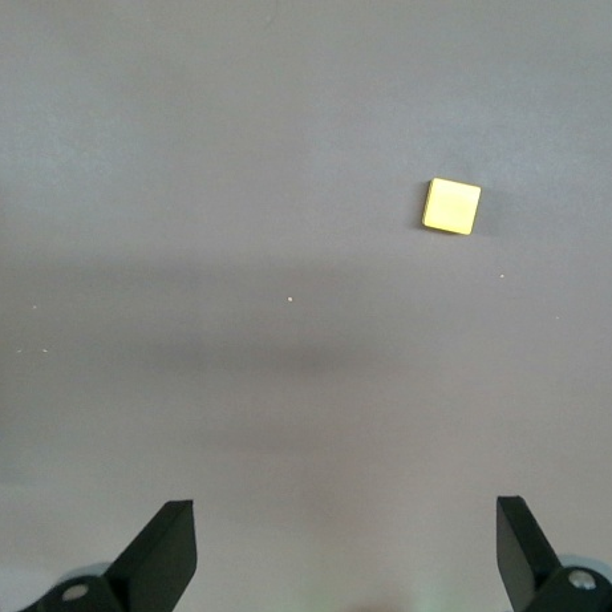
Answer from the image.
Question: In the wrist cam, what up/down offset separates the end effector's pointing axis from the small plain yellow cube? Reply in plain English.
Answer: A correction of 0.141 metres up.

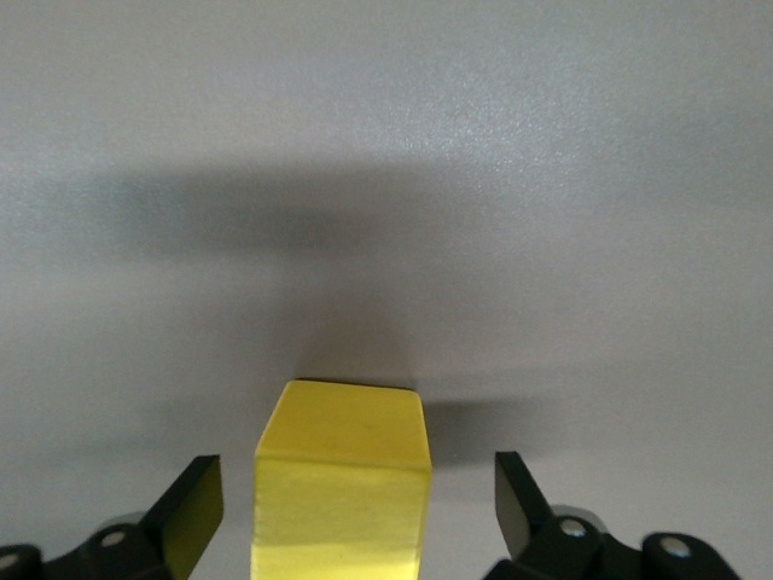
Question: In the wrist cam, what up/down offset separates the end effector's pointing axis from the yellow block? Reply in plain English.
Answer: A correction of 0.017 metres up.

